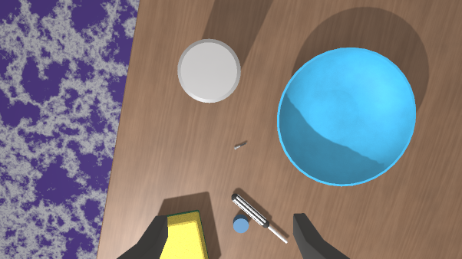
depth at the can:
0.299 meters.
depth to the sponge:
0.415 meters.
TCP centering move for the sponge:
Left by 0.064 meters and down by 0.142 meters.
the screwdriver side-to-side offset relative to the gripper:
Right by 0.037 meters.
axial distance tip to the cap:
0.258 meters.
three-part fingertip move to the bowl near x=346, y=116:
Right by 0.173 meters, up by 0.026 meters and forward by 0.269 meters.
